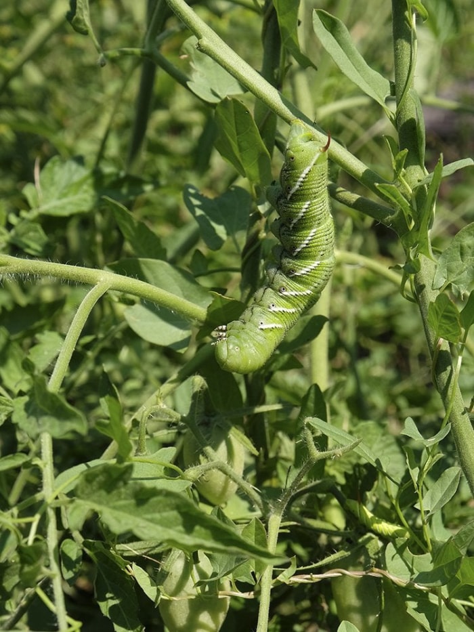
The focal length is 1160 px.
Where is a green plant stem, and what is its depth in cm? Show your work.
Pixel: (49, 444)
Opposite edges: (59, 628), (97, 284)
Size in the image = √((97 - 59)² + (628 - 284)²) = 346 px
True size ≈ 10.1 cm
Depth = focal length × true size / size in the image = 1160 × 10.1 / 346 = 33.9 cm
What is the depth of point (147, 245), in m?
0.446
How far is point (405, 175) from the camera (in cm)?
38.6
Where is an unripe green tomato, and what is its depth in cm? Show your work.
Pixel: (225, 453)
Opposite edges: (209, 428), (222, 504)
Size in the image = √((222 - 209)² + (504 - 428)²) = 77 px
True size ≈ 2.7 cm
Depth = focal length × true size / size in the image = 1160 × 2.7 / 77 = 40.7 cm
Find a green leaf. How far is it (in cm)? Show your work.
Pixel: (152, 514)
Opposite edges: (77, 486), (274, 557)
Size in the image = √((274 - 77)² + (557 - 486)²) = 209 px
True size ≈ 5.6 cm
Depth = focal length × true size / size in the image = 1160 × 5.6 / 209 = 31.1 cm
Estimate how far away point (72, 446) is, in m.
0.527
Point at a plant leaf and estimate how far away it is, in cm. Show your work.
Pixel: (349, 56)
Opposite edges: (313, 11), (385, 108)
Size in the image = √((385 - 313)² + (108 - 11)²) = 121 px
True size ≈ 4.1 cm
Depth = focal length × true size / size in the image = 1160 × 4.1 / 121 = 39.3 cm
